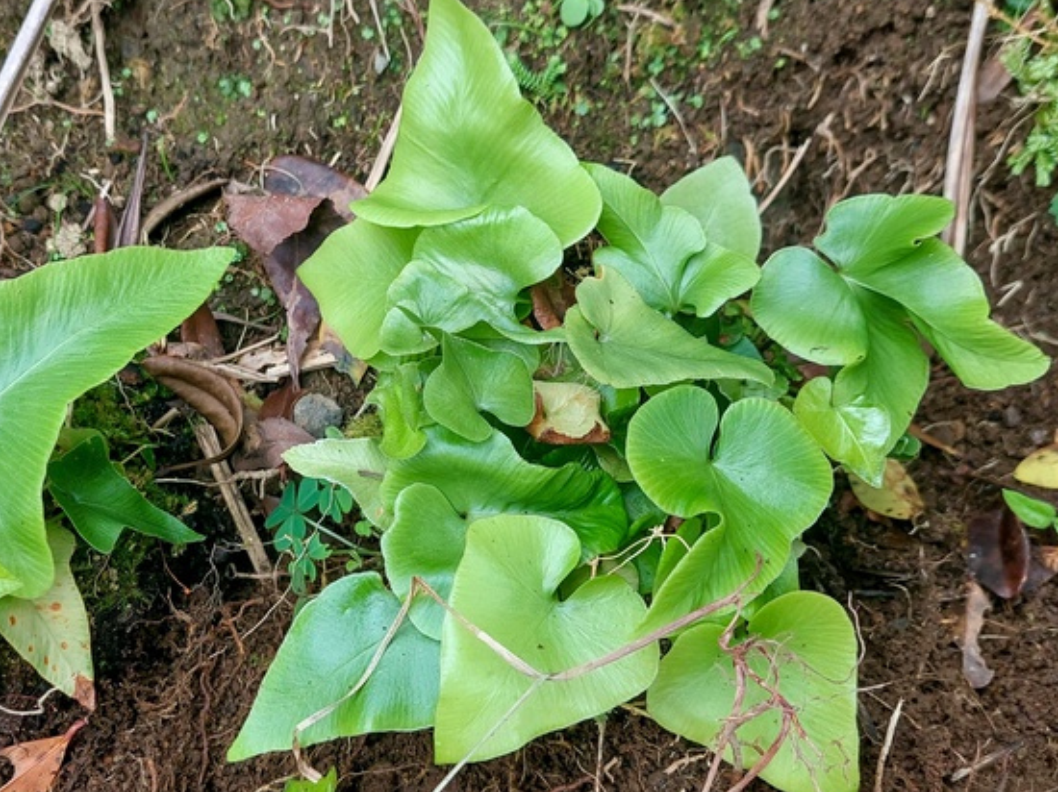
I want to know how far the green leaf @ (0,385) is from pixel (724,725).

0.317 m

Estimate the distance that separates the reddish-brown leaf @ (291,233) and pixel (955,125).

0.302 m

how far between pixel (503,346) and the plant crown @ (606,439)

0.057 m

